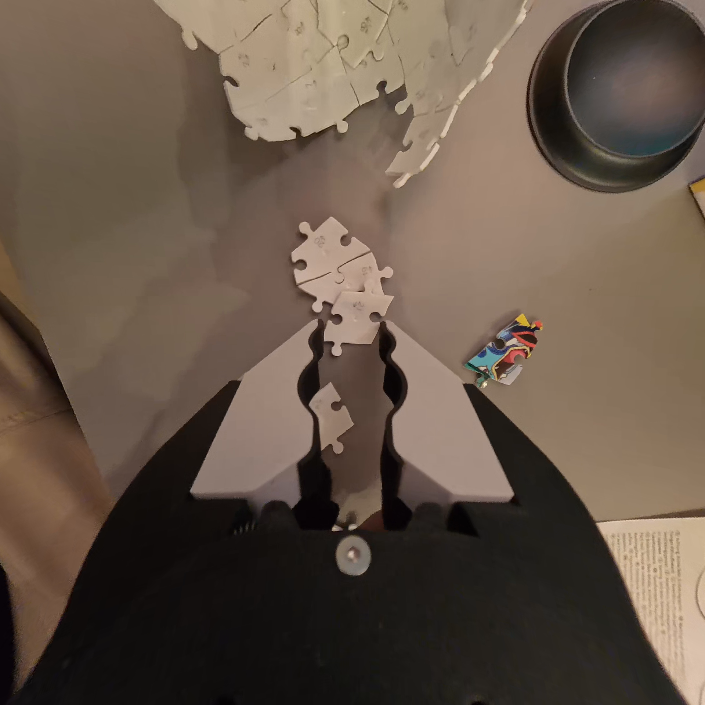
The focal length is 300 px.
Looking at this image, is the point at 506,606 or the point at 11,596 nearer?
the point at 506,606

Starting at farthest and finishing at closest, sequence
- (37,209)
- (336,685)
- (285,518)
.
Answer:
(37,209), (285,518), (336,685)

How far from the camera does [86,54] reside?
0.475 feet

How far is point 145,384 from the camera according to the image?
6.09 inches

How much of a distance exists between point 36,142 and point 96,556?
7.97 inches

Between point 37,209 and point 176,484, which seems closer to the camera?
point 176,484

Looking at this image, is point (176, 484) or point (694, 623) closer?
point (176, 484)

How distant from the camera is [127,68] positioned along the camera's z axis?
14.6 centimetres

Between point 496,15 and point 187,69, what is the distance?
14.1cm

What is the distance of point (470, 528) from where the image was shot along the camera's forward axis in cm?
5.9

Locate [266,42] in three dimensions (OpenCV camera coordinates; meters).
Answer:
(-0.039, -0.141, 0.135)

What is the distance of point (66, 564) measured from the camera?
0.555 feet

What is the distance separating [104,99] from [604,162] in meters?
0.25

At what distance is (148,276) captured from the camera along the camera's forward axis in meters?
0.15

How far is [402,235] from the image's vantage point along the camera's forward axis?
0.503ft

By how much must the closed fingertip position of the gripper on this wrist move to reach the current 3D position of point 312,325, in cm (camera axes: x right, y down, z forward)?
(-1.7, 0.3, -2.7)

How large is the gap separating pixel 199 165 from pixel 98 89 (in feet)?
0.20

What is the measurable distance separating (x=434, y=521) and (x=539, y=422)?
13.3cm

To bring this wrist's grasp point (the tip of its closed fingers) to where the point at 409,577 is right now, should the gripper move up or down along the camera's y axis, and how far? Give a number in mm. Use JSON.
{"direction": "down", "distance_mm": 51}

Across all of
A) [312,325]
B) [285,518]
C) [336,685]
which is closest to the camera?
[336,685]

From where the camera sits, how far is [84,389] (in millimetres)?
154

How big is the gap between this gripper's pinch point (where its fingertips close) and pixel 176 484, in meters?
0.11

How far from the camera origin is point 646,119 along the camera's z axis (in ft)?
0.46

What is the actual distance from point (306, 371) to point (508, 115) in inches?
6.55

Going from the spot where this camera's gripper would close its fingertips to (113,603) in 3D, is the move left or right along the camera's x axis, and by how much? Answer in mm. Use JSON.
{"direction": "left", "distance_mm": 38}

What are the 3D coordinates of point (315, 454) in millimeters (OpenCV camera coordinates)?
(-9, 25, 72)

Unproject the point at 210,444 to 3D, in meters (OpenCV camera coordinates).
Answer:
(-0.035, 0.023, 0.073)
